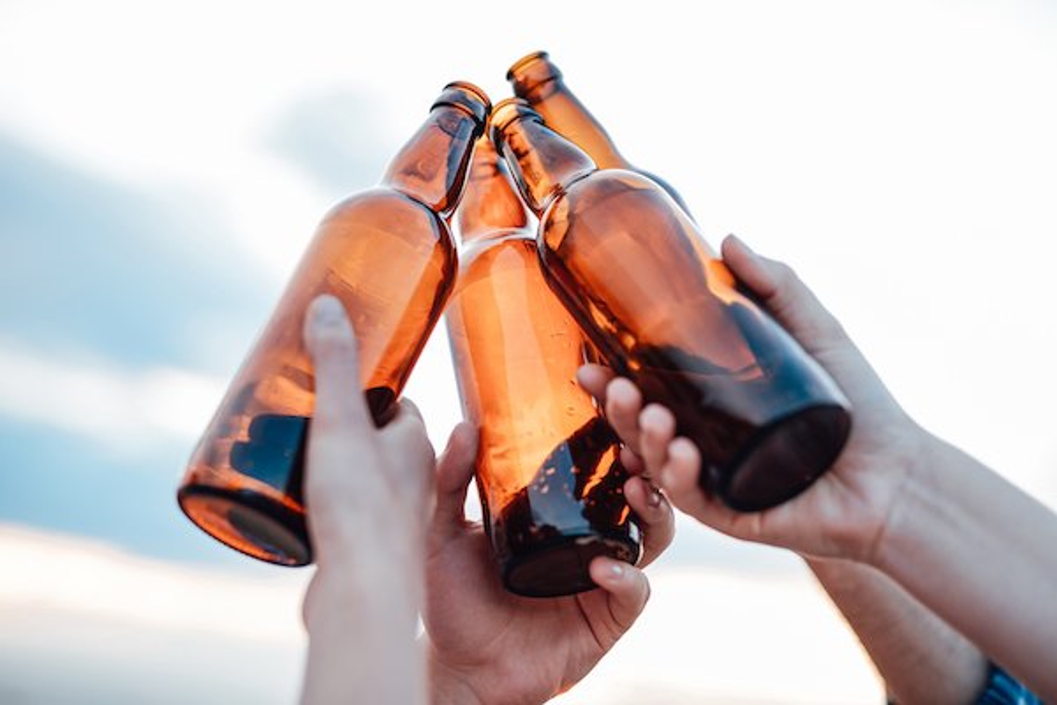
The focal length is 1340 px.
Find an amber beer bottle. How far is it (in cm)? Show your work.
Pixel: (383, 312)
Endpoints: (217, 538), (478, 90)
Span in the image = sqrt((478 - 217)^2 + (538 - 90)^2) = 518 px
Real span ≈ 21.0 cm
Distance = focal length * real span / span in the image = 1340 * 21.0 / 518 = 54.3 cm
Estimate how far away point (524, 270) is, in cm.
63.4
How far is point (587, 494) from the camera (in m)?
0.563
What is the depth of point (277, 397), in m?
0.509
